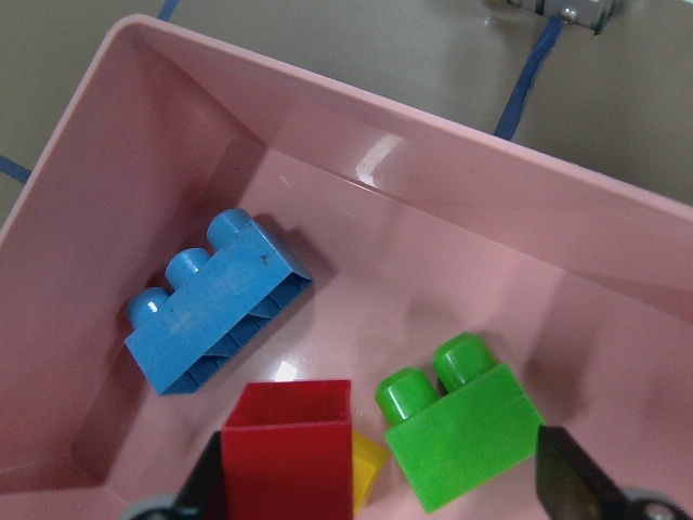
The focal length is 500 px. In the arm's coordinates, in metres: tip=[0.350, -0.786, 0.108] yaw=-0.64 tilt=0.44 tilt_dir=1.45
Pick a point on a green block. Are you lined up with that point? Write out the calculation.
Green block: pixel (456, 441)
Spot straight below the gripper: (385, 441)
Offset right in the image ≈ 0.019 m
Offset up in the image ≈ -0.005 m
Image right, in the arm's axes = (cos(yaw), sin(yaw)) = (cos(-0.64), sin(-0.64)) = (0.802, -0.597)
Image up, in the arm's axes = (-sin(yaw), cos(yaw)) = (0.597, 0.802)
Move = offset right × image right + offset up × image up = 0.019 × (0.802, -0.597) + (-0.005) × (0.597, 0.802) = (0.012, -0.015) m
Goal = tip + move = (0.350, -0.786) + (0.012, -0.015) = (0.362, -0.801) m
Distance to move = √(0.012² + (-0.015)²) = 0.019 m
Lined up (within 0.02 m)? 0.019 < 0.02, so yes
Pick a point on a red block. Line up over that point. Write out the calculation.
Red block: pixel (287, 430)
Spot straight below the gripper: (385, 441)
Offset right in the image ≈ -0.018 m
Offset up in the image ≈ 0.005 m
Image right, in the arm's axes = (cos(yaw), sin(yaw)) = (cos(-0.64), sin(-0.64)) = (0.802, -0.597)
Image up, in the arm's axes = (-sin(yaw), cos(yaw)) = (0.597, 0.802)
Move = offset right × image right + offset up × image up = -0.018 × (0.802, -0.597) + 0.005 × (0.597, 0.802) = (-0.011, 0.015) m
Goal = tip + move = (0.350, -0.786) + (-0.011, 0.015) = (0.339, -0.771) m
Distance to move = √((-0.011)² + 0.015²) = 0.019 m
Lined up to begin with (within 0.02 m)? 0.019 < 0.02, so yes
